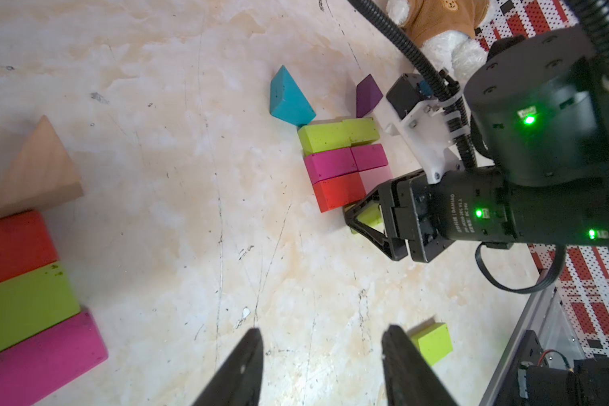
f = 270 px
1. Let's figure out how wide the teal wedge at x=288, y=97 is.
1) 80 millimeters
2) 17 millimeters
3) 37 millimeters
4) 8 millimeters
3
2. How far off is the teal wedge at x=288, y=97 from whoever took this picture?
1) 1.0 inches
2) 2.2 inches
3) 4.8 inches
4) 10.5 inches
4
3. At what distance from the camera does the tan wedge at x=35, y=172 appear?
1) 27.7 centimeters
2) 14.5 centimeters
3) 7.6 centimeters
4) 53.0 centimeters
2
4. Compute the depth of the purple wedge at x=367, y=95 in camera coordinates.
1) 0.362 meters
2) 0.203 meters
1
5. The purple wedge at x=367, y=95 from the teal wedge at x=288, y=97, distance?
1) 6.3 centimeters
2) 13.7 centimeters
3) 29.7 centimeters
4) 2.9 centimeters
2
